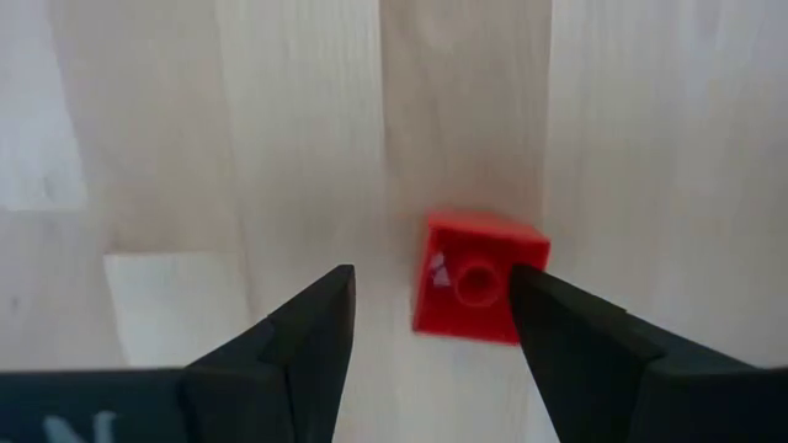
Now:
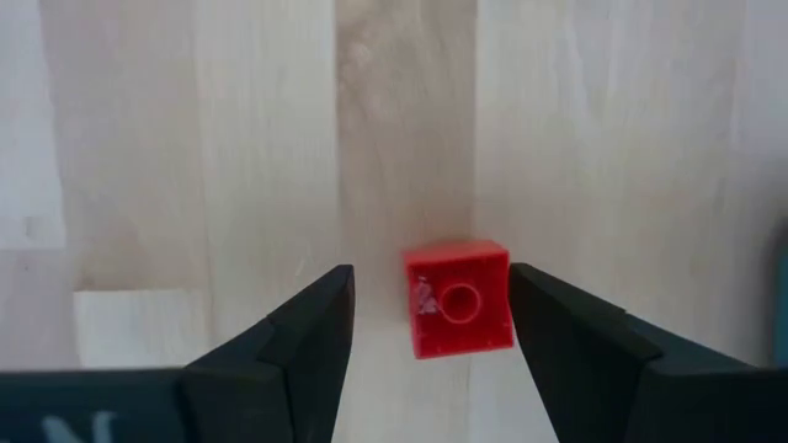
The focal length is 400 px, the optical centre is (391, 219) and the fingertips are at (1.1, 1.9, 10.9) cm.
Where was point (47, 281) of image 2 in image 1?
[75, 243]
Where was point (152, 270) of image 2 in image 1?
[179, 232]
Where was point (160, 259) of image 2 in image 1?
[188, 219]
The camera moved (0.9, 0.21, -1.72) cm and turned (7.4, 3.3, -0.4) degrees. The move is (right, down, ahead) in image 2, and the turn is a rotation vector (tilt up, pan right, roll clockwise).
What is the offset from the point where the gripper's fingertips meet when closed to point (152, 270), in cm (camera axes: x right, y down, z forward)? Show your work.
In image 1: (179, 232)
Lens distortion: small
With the camera's turn undone = (179, 232) rotated by (-7.4, -3.3, 0.4) degrees = (145, 284)
Disparity in y = 284 - 270 = 14 px
Pixels from centre = 284 - 219 = 65 px
Depth = (focal length * move down - pixels from centre * move ahead) / disparity = (400 * 0.21 - 65 * (-1.72)) / 14 = (84 - (-111.8)) / 14 = 195.8 / 14 = 14.0 cm
Right of the camera = (x - centre x) * depth / focal length = (152 - 391) * 14.0 / 400 = -8.4 cm
Down from the camera = (y - centre y) * depth / focal length = (270 - 219) * 14.0 / 400 = 1.8 cm
Offset = (right, down, depth) - fingertips = (-8.4, 1.8, 14.0) - (1.1, 1.9, 10.9) = (-9.5, -0.1, 3.1) cm
Between the fingers? no
